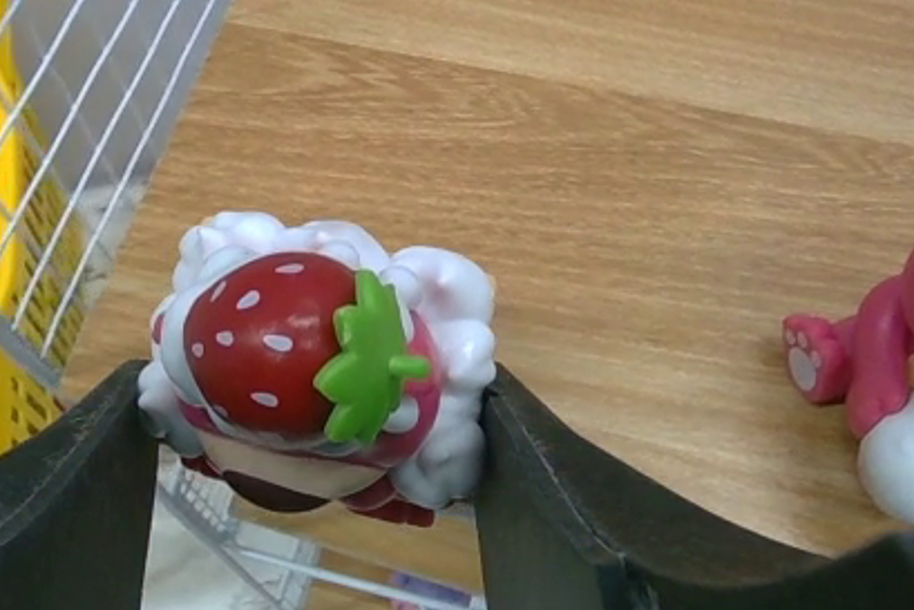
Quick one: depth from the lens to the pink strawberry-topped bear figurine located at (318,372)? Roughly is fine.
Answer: about 111 mm
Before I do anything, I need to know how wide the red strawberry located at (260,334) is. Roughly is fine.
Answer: about 21 mm
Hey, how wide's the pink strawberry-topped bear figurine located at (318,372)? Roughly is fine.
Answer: about 49 mm
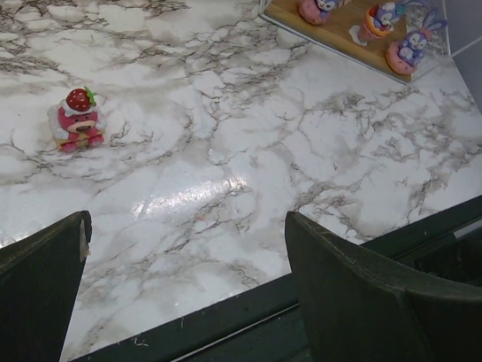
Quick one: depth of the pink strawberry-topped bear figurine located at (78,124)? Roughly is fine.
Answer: about 325 mm
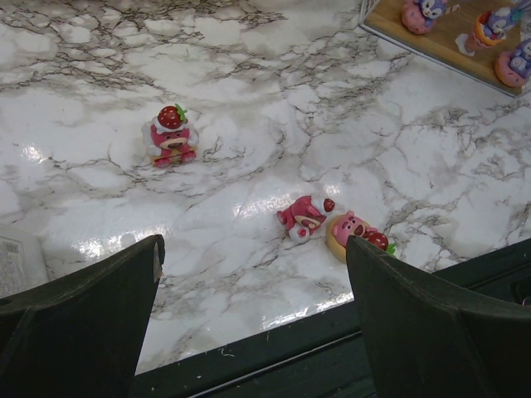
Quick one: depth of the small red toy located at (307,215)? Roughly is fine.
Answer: about 328 mm
